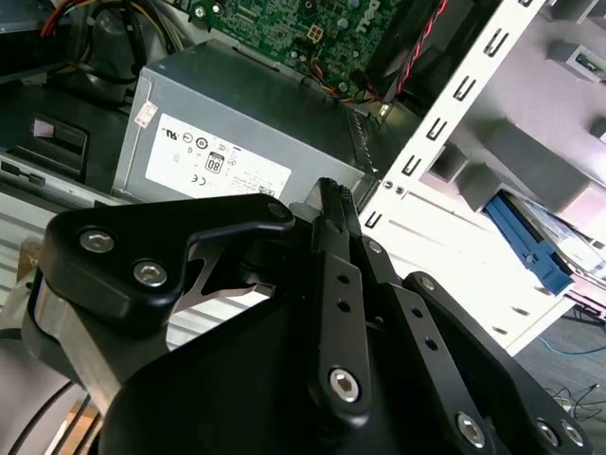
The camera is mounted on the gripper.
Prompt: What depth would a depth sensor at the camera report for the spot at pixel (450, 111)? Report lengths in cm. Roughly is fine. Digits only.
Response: 18

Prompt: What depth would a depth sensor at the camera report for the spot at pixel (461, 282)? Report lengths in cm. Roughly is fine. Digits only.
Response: 46

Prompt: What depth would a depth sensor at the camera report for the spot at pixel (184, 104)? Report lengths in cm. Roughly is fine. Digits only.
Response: 20

